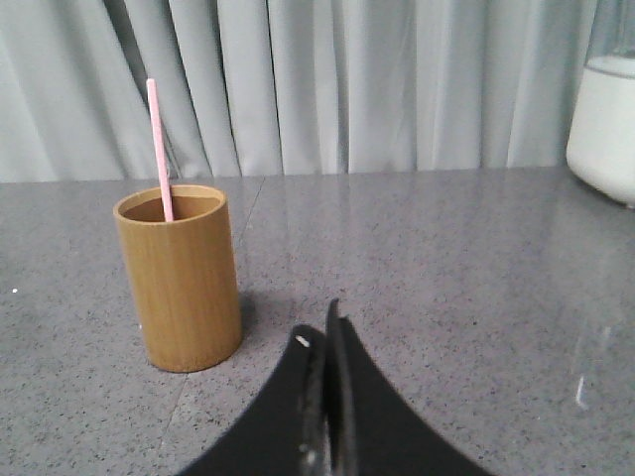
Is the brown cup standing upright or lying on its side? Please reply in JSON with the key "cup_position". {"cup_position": "upright"}
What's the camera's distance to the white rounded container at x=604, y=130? 614 millimeters.
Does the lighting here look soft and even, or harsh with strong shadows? Soft and even
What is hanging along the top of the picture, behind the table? A pale grey curtain
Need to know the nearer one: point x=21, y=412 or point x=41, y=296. Point x=21, y=412.
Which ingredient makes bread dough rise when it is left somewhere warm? Yeast
